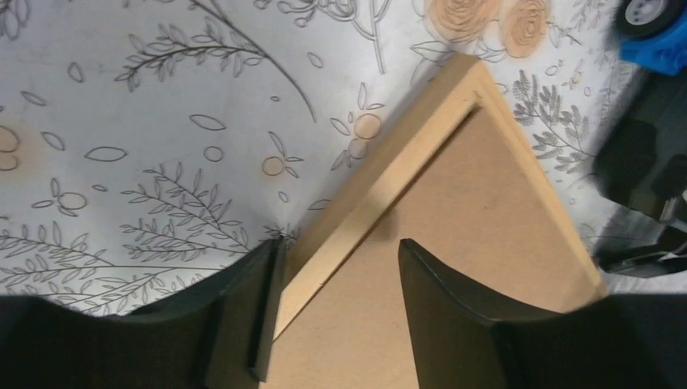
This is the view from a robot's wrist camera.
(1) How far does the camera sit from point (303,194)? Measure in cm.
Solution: 14.5 centimetres.
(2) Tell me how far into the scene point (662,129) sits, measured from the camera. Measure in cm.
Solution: 20.2 centimetres.
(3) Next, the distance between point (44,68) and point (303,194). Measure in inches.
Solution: 3.5 inches.
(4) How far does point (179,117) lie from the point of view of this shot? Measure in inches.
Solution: 4.4 inches.
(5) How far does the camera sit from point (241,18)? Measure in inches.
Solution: 4.2 inches.
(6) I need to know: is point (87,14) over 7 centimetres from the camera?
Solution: Yes.
